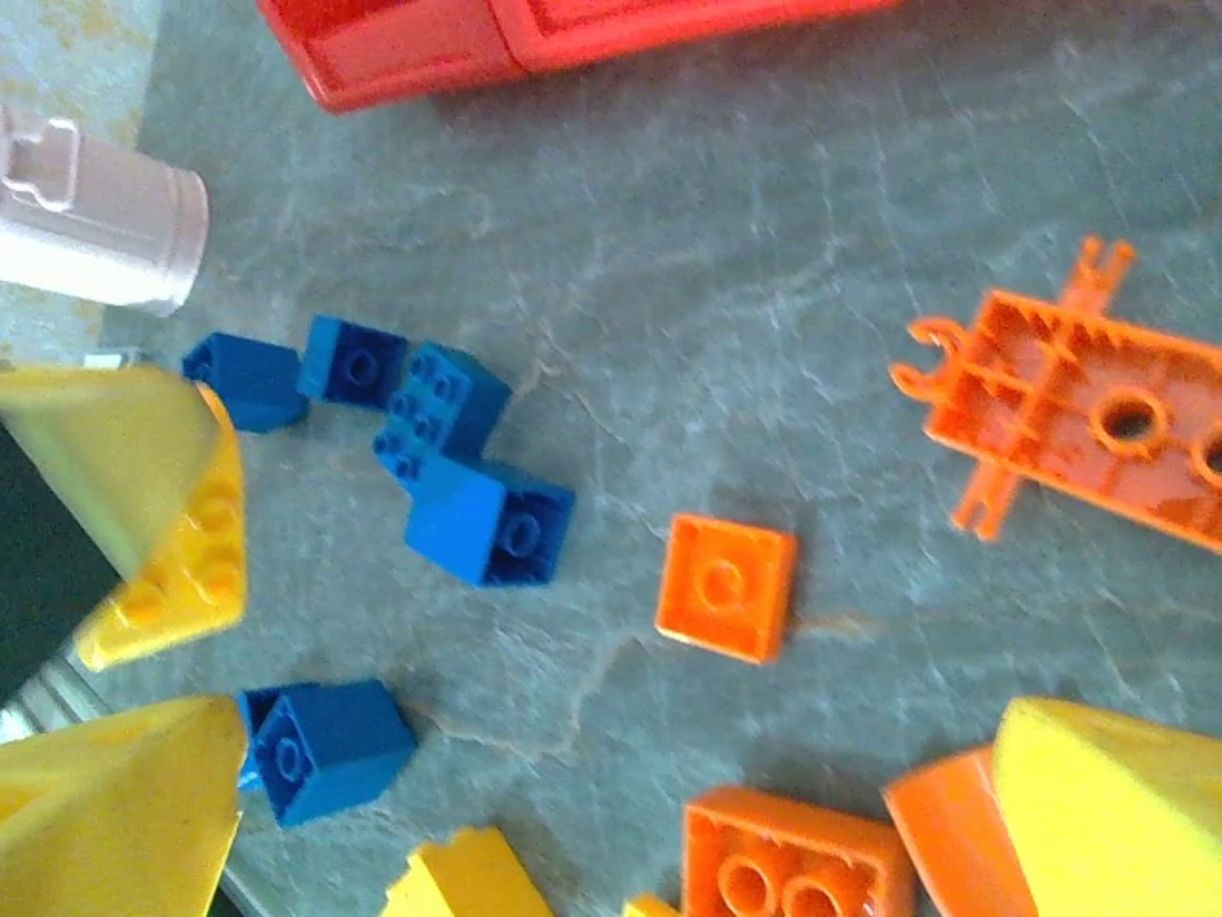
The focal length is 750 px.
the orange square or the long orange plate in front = long orange plate
